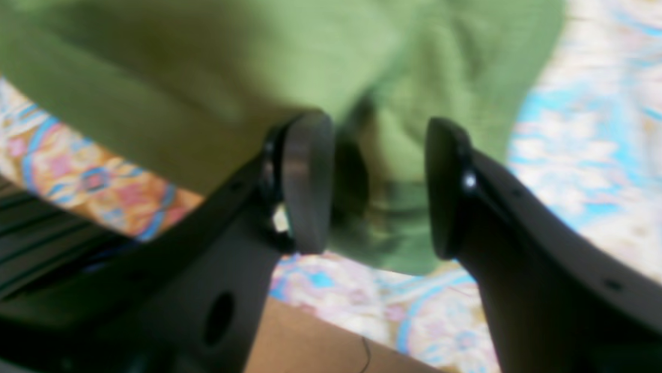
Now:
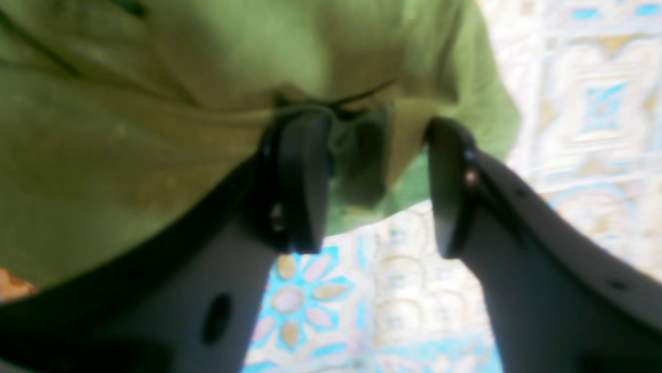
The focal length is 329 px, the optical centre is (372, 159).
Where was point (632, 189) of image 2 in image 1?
out of view
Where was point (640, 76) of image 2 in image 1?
out of view
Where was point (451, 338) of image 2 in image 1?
[560, 91]
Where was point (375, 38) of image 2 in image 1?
out of view
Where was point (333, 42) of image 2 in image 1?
out of view
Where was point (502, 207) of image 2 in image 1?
on the gripper
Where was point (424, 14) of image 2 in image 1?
out of view
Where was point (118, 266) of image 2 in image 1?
on the gripper
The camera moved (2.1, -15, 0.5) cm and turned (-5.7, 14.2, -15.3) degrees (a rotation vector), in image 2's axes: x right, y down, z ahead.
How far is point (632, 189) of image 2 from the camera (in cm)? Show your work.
In image 1: out of view, so can't triangulate
Depth ≈ 21.0 cm
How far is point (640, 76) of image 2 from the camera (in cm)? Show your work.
In image 1: out of view, so can't triangulate
Depth ≈ 19.0 cm
